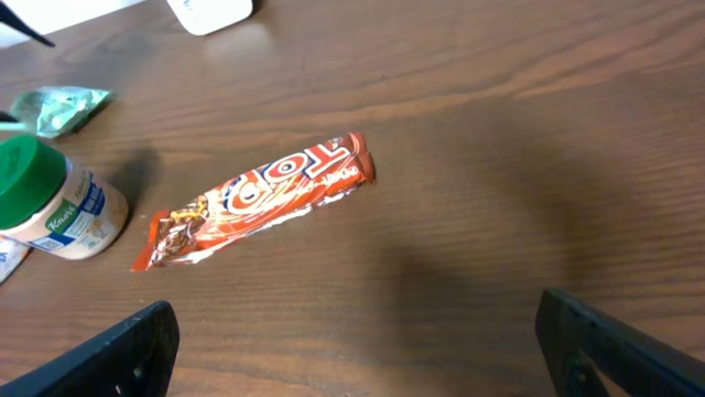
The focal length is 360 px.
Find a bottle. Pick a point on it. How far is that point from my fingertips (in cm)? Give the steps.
Where the fingertips would meet: at (348, 328), depth ≈ 9.5 cm
Bottle: at (64, 210), depth ≈ 24.3 cm
Ahead = object depth - fingertip depth = 24.3 - 9.5 = 14.8 cm
Right of the fingertips ≈ -19.5 cm
Down from the fingertips ≈ -2.6 cm
Distance = √(ahead² + right² + down²) = √(14.8² + (-19.5)² + (-2.6)²) = 24.6 cm
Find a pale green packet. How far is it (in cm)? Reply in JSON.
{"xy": [52, 109], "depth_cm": 38.8}
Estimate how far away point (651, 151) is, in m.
0.20
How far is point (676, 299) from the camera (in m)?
0.16
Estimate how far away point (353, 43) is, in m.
0.32
